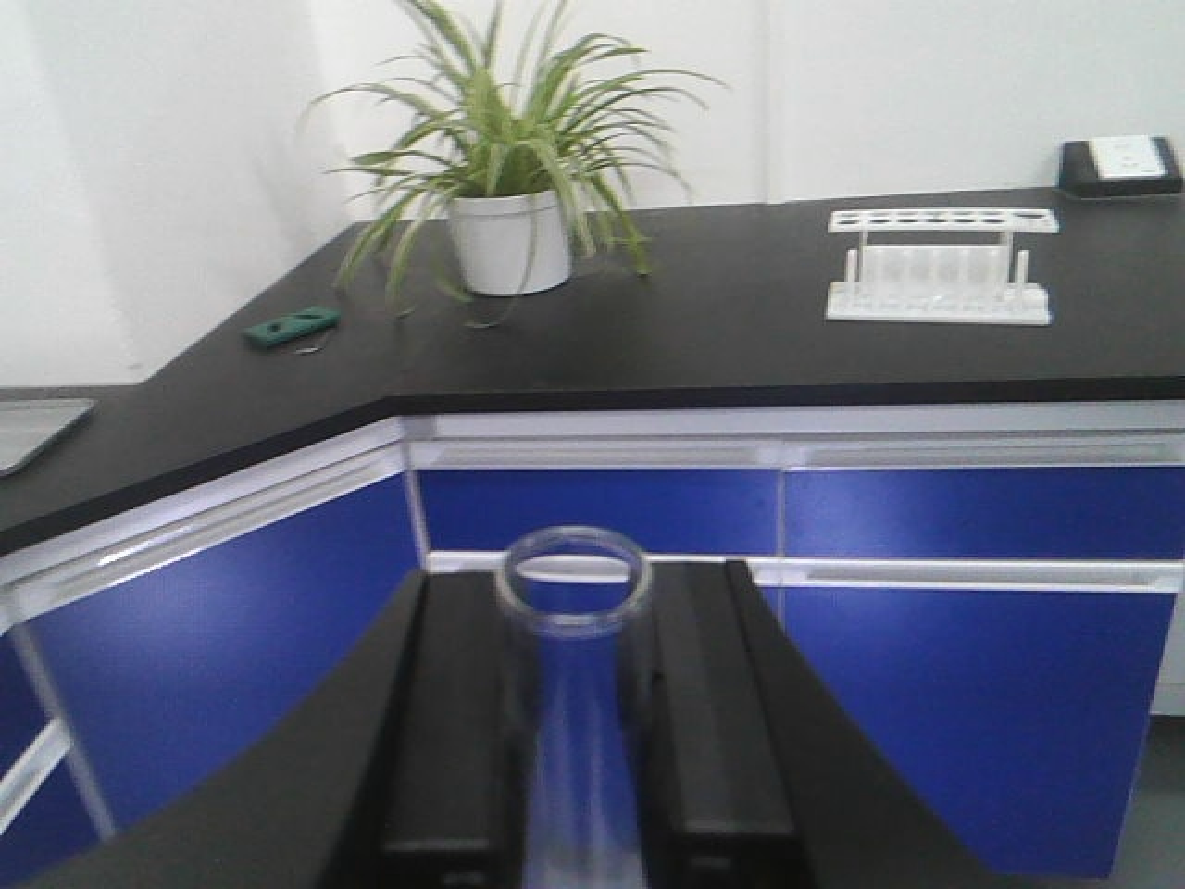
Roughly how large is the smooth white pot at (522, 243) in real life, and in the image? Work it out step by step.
True size ≈ 14.0 cm
Edge pixels: (456, 249), (567, 240)
Size in the image = √((567 - 456)² + (249 - 240)²) = 111 px
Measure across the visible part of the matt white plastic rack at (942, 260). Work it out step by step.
True size ≈ 12.4 cm
Edge pixels: (941, 321), (943, 208)
Size in the image = √((943 - 941)² + (321 - 208)²) = 113 px
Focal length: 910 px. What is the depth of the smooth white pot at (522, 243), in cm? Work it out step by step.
Depth = focal length × true size / size in the image = 910 × 14.0 / 111 = 114.8 cm
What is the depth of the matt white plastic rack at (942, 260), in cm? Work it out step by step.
Depth = focal length × true size / size in the image = 910 × 12.4 / 113 = 99.9 cm
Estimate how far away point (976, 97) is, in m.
1.40
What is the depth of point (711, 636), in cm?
9.8
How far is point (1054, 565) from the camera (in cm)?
93.7
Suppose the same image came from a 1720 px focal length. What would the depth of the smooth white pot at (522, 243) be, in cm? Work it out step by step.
Depth = focal length × true size / size in the image = 1720 × 14.0 / 111 = 216.9 cm
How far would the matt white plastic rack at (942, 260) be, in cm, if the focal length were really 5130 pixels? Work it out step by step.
Depth = focal length × true size / size in the image = 5130 × 12.4 / 113 = 562.9 cm
